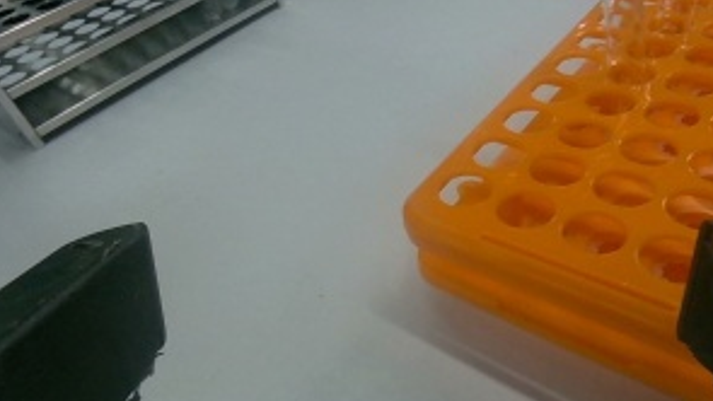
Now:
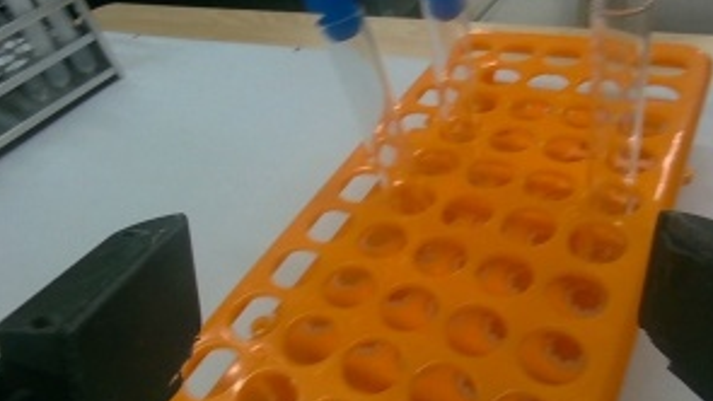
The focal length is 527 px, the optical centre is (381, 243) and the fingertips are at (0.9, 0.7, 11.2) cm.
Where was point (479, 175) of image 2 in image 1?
[698, 57]
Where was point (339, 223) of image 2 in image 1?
[554, 95]
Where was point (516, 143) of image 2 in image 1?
out of view
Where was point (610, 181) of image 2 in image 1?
out of view
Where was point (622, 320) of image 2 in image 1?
out of view
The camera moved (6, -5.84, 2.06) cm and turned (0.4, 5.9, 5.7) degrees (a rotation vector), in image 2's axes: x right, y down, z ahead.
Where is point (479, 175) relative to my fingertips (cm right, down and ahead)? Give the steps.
Match in image 1: (698, 57)
Lens distortion: small
Without the rotation = (698, 57) rotated by (-0.4, -5.9, -5.7) degrees = (609, 44)
Parallax in y = 44 − 175 = -131 px
Pixels from centre = 44 − 243 = -199 px
Depth = (focal length × move down − pixels from centre × move ahead) / parallax = (527 × (-5.84) − (-199) × 2.06) / (-131) = (-3077.68 − (-409.94)) / (-131) = -2667.74 / (-131) = 20.4 cm
Right of the camera = (x − centre x) × depth / focal length = (479 − 381) × 20.4 / 527 = 3.8 cm
Down from the camera = (y − centre y) × depth / focal length = (175 − 243) × 20.4 / 527 = -2.6 cm
From the fingertips = (right, down, depth) − fingertips = (3.8, -2.6, 20.4) − (0.9, 0.7, 11.2) = (2.9, -3.3, 9.2) cm
If I closed now, would that point be between the fingertips? no
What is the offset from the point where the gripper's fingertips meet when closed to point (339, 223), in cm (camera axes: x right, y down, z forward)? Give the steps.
Match in image 1: (554, 95)
Lens distortion: small
Without the rotation = (554, 95) rotated by (-0.4, -5.9, -5.7) degrees = (481, 89)
Parallax in x = 481 − 339 = 142 px
Pixels from centre = 481 − 381 = 100 px
Depth = (focal length × move right − pixels from centre × move ahead) / parallax = (527 × 6 − 100 × 2.06) / 142 = (3162 − 206) / 142 = 2956 / 142 = 20.8 cm
Right of the camera = (x − centre x) × depth / focal length = (339 − 381) × 20.8 / 527 = -1.7 cm
Down from the camera = (y − centre y) × depth / focal length = (223 − 243) × 20.8 / 527 = -0.8 cm
From the fingertips = (right, down, depth) − fingertips = (-1.7, -0.8, 20.8) − (0.9, 0.7, 11.2) = (-2.6, -1.5, 9.6) cm
If I closed now, would that point be between the fingertips? no
